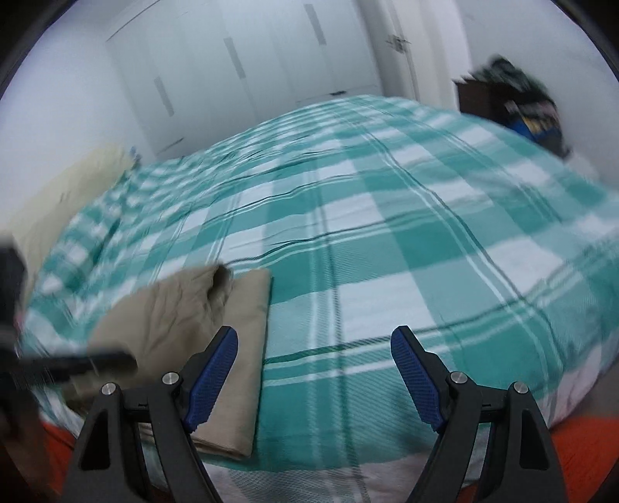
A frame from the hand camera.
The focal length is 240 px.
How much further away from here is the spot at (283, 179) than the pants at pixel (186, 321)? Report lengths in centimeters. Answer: 29 cm
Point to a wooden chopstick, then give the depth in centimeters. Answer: wooden chopstick not visible
